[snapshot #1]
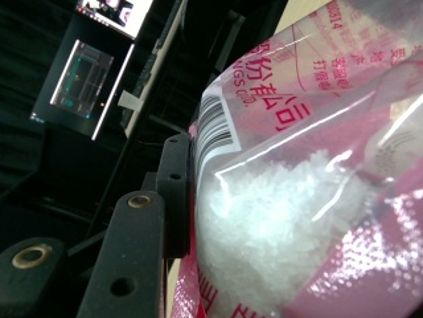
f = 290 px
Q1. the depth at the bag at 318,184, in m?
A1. About 0.06 m from the camera.

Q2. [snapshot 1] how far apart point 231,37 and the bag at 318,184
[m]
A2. Around 1.84 m.

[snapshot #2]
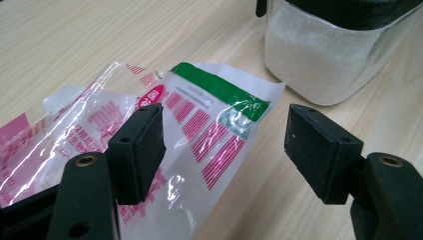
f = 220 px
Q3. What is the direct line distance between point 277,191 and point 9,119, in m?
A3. Roughly 0.24 m.

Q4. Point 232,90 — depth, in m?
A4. The camera is 0.12 m from point 232,90.

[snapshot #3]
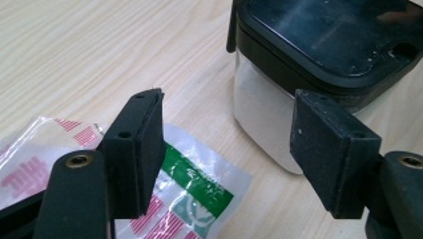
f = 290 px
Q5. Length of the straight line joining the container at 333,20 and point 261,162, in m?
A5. Close to 0.09 m.

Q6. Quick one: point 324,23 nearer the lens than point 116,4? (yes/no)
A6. yes

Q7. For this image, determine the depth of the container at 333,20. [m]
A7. The camera is 0.13 m from the container at 333,20.

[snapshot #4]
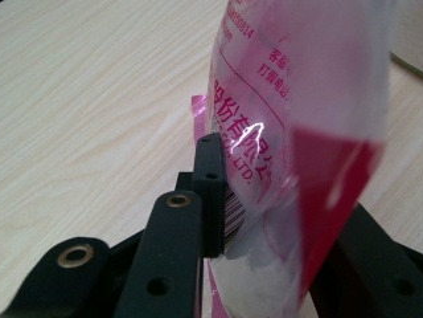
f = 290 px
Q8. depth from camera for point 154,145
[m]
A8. Roughly 0.18 m.

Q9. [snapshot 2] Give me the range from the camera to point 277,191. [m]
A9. I'd estimate 0.13 m.

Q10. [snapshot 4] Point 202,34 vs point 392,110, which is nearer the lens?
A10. Point 392,110 is nearer the lens.

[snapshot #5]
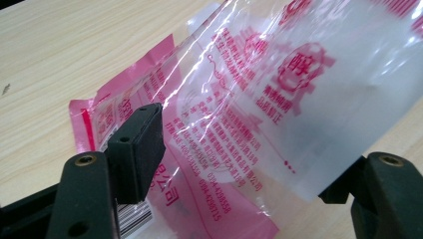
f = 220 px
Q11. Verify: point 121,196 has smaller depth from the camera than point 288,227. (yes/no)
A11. yes

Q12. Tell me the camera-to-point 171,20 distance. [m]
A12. Approximately 0.26 m.

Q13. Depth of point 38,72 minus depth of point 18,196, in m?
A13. My estimate is 0.08 m.

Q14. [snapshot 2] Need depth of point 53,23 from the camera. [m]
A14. Close to 0.29 m.

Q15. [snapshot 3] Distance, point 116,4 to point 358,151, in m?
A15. I'd say 0.29 m.

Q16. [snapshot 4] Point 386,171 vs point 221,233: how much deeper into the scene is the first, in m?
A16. About 0.05 m further away.

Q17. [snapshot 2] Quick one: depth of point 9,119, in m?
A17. Roughly 0.20 m.

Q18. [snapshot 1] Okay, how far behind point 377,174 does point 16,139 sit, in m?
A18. Looks like 1.89 m.

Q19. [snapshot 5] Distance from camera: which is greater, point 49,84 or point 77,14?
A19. Looks like point 77,14.

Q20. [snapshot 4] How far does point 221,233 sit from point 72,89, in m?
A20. It's about 0.21 m.

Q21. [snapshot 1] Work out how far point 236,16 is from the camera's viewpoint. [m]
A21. It's roughly 1.77 m from the lens.

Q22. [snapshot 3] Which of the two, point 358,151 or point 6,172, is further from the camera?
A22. Point 6,172 lies farther out.

